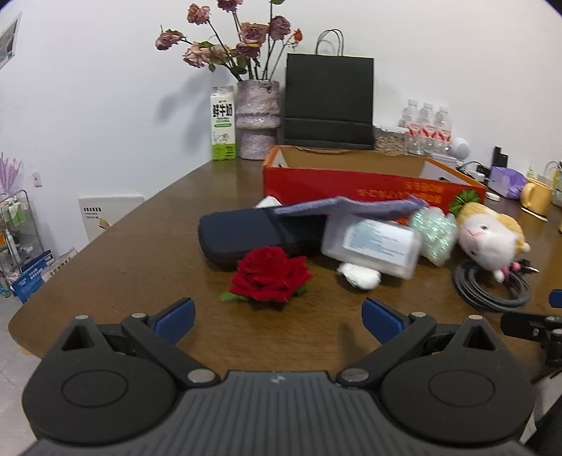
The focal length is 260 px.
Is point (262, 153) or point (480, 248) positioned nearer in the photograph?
point (480, 248)

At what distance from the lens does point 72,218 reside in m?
1.078

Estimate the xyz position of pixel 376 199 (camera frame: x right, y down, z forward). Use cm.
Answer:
(12.4, -4.5, 31.9)

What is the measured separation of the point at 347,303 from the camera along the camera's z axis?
206 millimetres

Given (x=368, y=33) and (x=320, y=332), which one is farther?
(x=368, y=33)

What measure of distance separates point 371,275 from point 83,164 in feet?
4.220

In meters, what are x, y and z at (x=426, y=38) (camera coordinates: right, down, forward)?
(0.508, -0.681, 0.605)

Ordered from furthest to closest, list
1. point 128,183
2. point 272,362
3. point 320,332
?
point 128,183 → point 320,332 → point 272,362

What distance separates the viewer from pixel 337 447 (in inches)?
1.43

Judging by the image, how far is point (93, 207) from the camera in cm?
102.7

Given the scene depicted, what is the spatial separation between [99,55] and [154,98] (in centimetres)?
39.4

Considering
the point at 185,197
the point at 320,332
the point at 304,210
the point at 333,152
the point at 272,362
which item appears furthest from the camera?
the point at 333,152

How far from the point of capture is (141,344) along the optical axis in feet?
0.236

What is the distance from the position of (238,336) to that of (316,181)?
0.689 ft

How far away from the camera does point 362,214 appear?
0.222 meters

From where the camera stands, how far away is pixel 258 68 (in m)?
0.649

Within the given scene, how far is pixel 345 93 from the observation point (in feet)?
2.145

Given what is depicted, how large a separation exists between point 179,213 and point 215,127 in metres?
0.465

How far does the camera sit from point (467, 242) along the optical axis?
216 mm

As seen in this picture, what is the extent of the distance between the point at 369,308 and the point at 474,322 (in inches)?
2.41

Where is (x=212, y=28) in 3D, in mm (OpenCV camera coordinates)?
(-230, -708, 675)

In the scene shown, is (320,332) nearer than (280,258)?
Yes

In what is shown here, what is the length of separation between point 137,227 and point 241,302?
0.745 ft
